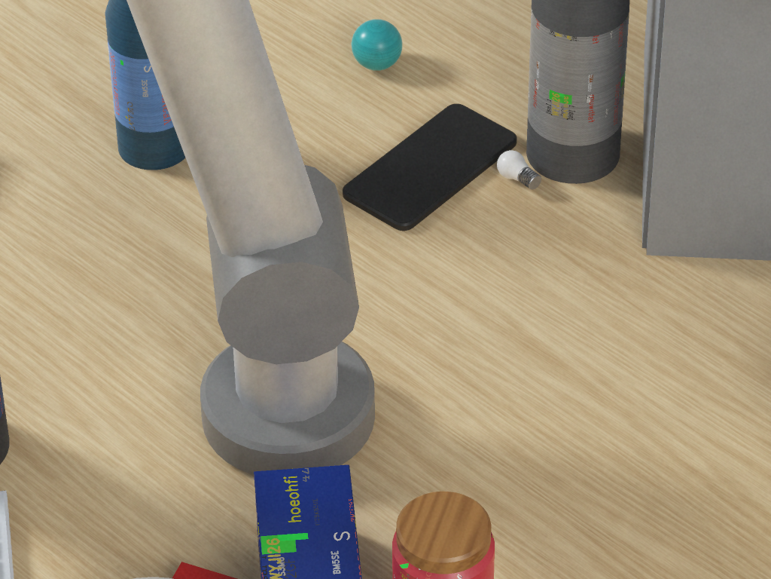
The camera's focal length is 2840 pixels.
Which has the lower depth value, the bulb at (517, 169) or the surface at (243, 127)?
The surface at (243, 127).

More than 1 m between the camera and the ball at (376, 44)?
Yes.

Estimate the real-world distance between the jar at (443, 539) and the bulb at (517, 169).
Around 0.52 m.

Work out how far the surface at (222, 549) is from the camera's viewpoint.
Around 2.00 m.

What's the depth of the phone at (429, 166) in this frame?
Around 2.28 m.

Is distance camera to the surface at (616, 57) smaller than 3.9 m?
Yes.

Give me the depth of the jar at (443, 539).
Around 1.82 m.

What's the distance from my viewpoint to the surface at (154, 81)?
Around 2.23 m.

